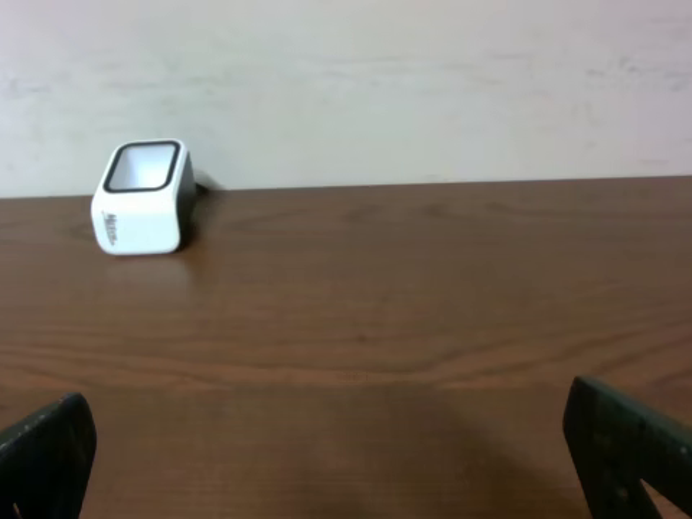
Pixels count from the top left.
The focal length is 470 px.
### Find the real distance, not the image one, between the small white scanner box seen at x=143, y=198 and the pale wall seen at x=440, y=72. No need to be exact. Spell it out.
Fourteen inches.

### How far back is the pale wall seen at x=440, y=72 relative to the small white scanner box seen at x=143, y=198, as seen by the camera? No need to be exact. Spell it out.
Four inches.

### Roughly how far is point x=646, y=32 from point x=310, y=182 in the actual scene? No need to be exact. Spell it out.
Sixteen inches.

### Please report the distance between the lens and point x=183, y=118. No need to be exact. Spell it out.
Twenty-two inches.

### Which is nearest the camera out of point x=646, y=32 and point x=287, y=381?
Point x=287, y=381.

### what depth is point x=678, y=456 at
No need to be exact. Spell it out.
Three inches.

